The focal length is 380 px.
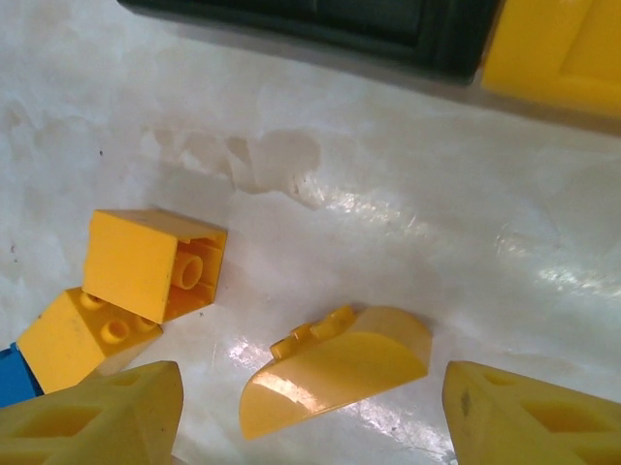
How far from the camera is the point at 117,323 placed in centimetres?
15.0

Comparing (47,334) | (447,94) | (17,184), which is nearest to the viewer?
(447,94)

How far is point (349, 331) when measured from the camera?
0.110 metres

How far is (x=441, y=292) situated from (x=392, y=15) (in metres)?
0.085

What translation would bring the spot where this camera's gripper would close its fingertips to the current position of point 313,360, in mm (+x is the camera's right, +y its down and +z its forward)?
(0, 1, 19)

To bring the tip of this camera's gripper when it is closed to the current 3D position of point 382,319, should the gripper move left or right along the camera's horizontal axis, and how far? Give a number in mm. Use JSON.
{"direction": "right", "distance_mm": 22}

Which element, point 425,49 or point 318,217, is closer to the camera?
point 425,49

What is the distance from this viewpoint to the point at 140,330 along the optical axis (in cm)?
15.9

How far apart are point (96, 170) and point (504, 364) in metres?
0.187

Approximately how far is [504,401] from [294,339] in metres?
0.068

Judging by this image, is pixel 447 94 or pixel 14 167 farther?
pixel 14 167

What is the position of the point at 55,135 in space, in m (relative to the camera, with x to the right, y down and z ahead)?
(-0.125, -0.050, 0.185)

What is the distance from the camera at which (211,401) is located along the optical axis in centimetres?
16.4

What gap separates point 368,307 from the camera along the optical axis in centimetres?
13.8

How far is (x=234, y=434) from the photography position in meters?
0.161

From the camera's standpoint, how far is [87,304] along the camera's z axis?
147 mm

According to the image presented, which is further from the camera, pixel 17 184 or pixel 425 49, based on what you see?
pixel 17 184

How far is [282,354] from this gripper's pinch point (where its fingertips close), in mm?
26

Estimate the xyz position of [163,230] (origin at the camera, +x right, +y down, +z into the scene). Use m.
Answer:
(-0.051, -0.002, 0.132)

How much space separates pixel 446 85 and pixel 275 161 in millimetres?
66

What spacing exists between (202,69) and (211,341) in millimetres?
113

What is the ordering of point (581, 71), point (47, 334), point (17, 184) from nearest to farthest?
point (581, 71) → point (47, 334) → point (17, 184)

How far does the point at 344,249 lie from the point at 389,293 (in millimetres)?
22

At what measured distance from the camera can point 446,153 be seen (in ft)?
0.413

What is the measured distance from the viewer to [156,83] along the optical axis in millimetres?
163

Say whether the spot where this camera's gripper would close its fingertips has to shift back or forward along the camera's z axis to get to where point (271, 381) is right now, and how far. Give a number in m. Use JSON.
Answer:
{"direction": "forward", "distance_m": 0.024}

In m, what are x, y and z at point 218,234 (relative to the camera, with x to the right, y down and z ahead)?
(-0.036, -0.001, 0.151)
